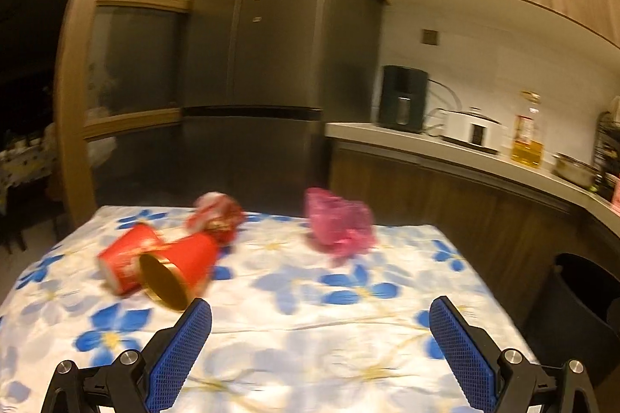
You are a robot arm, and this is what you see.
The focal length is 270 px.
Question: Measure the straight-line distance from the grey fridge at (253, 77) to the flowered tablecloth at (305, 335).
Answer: 89.2 cm.

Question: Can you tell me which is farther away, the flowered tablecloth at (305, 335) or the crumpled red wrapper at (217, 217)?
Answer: The crumpled red wrapper.

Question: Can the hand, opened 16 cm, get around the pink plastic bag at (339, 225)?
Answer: Yes.

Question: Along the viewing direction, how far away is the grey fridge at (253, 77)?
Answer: 81.9 cm.

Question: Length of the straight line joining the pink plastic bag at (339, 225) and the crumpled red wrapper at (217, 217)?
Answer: 17.3 cm.

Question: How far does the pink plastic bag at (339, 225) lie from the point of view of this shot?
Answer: 37.8 cm.

